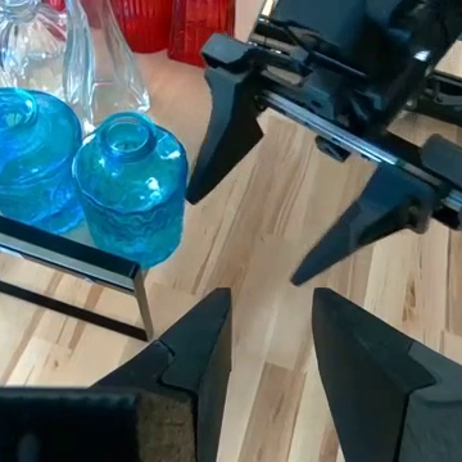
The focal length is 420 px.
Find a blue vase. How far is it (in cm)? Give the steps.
Position in the image: (130, 167)
Edges: (77, 184), (184, 193)
Apparent span = sqrt((184 - 77)**2 + (193 - 184)**2) = 107 px
Physical span ~ 5.7 cm
Depth = focal length * physical span / apparent span = 420 * 5.7 / 107 = 22.4 cm
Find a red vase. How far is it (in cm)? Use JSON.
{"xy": [195, 19], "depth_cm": 34.2}
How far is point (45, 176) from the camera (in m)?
0.235
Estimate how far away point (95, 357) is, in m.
0.396
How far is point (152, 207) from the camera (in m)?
0.227
